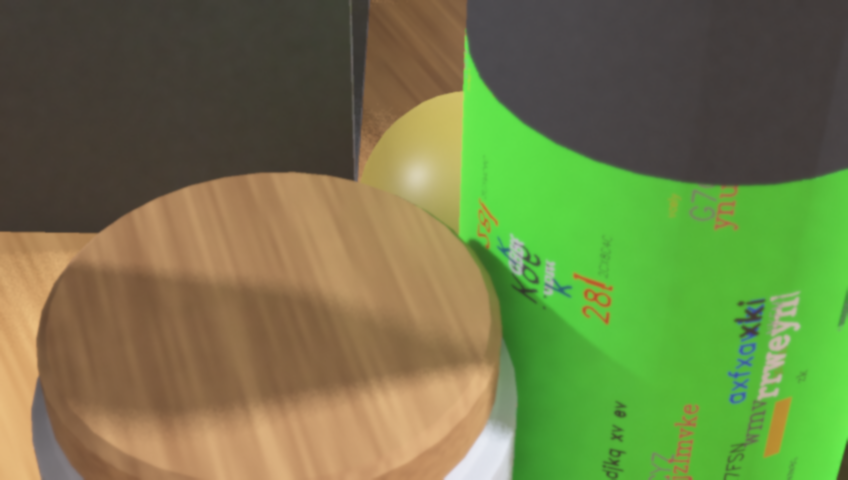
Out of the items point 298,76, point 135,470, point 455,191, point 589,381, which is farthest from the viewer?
point 298,76

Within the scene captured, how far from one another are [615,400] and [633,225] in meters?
0.04

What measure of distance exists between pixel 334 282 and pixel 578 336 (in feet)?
0.15

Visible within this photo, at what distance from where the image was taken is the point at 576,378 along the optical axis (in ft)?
1.01

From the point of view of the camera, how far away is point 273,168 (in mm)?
476

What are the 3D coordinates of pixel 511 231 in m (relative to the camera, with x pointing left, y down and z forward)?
(-0.016, -0.002, 0.300)

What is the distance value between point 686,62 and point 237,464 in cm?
9.6

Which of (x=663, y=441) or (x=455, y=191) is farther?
(x=455, y=191)

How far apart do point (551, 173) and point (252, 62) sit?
0.19 meters

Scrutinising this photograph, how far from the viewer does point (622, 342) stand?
0.975ft

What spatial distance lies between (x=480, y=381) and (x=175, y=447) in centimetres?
5.3

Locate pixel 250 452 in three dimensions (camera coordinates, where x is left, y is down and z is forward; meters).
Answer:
(0.028, 0.034, 0.263)

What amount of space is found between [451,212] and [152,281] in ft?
0.46

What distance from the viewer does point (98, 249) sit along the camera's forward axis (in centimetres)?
29.9

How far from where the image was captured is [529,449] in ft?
1.08

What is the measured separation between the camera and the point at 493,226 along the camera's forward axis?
30.5 cm

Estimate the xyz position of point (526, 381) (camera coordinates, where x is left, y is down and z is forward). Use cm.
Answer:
(-2.0, 2.8, 31.9)

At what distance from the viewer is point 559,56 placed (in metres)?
0.27

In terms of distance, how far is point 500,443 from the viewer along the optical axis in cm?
29.0

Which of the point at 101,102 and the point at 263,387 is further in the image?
the point at 101,102

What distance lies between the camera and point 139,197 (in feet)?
1.59

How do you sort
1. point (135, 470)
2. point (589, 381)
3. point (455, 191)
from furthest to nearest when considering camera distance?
point (455, 191) → point (589, 381) → point (135, 470)
